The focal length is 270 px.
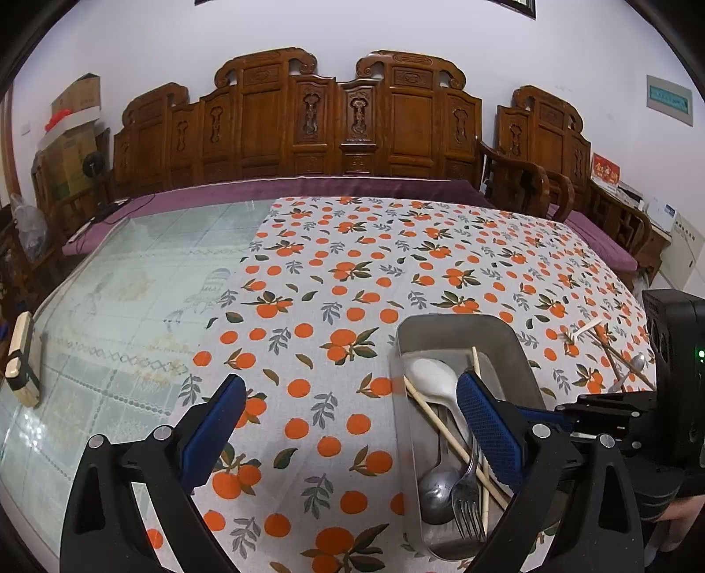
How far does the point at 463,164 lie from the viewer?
110.2 centimetres

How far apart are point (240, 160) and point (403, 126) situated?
789mm

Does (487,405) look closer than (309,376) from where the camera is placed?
Yes

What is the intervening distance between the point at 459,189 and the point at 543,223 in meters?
0.537

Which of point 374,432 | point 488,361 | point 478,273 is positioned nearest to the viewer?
point 374,432

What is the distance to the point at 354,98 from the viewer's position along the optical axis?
986 mm

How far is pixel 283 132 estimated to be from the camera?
3.462ft

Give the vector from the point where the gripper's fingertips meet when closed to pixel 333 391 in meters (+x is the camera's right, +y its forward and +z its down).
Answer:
(-0.017, 0.114, 0.051)

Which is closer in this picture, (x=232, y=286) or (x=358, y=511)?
(x=358, y=511)

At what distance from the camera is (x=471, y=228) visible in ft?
1.707

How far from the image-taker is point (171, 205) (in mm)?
943

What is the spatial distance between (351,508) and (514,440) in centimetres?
16.1

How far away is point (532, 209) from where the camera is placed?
694mm

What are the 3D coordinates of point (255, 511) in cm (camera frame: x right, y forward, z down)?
(-7.6, 15.4, 16.5)

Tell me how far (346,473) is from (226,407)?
5.73 inches

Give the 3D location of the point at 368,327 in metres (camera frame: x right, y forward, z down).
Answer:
(0.018, 0.308, 0.031)

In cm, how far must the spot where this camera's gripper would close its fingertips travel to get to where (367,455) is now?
11.7

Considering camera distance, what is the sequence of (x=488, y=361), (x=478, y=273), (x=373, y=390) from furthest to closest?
(x=478, y=273)
(x=488, y=361)
(x=373, y=390)

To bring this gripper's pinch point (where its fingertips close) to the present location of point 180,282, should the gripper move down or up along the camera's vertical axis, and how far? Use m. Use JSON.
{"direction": "up", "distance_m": 0.062}

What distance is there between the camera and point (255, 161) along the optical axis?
1.112 m

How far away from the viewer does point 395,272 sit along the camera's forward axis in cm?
38.9

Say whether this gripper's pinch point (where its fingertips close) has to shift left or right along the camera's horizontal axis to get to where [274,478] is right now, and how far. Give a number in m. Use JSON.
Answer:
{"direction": "left", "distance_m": 0.063}

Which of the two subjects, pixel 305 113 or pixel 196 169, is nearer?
pixel 305 113

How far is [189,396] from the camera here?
22.6 cm

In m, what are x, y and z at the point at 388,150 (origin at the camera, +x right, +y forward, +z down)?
(0.167, 1.094, -0.681)

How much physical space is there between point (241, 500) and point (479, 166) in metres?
1.408

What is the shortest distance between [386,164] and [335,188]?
0.325 metres
